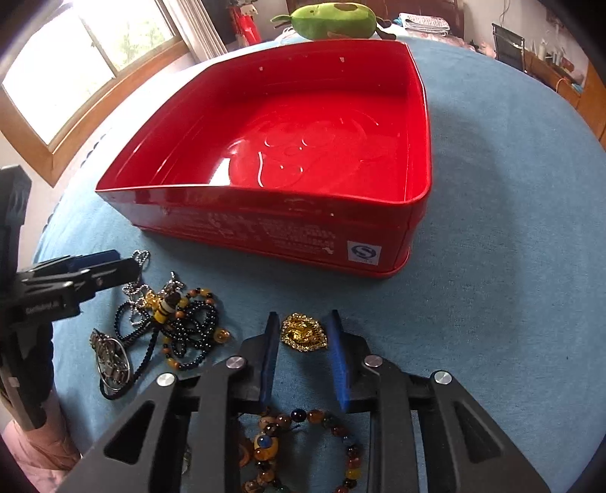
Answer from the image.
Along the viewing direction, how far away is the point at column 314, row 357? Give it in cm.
11.8 cm.

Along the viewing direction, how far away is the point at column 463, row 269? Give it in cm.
11.6 cm.

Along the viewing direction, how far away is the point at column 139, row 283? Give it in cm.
16.5 cm.

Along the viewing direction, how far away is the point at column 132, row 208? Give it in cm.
14.0 cm.

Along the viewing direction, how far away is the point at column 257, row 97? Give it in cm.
24.8 cm.

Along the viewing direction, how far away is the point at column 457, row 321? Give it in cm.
10.6 cm.

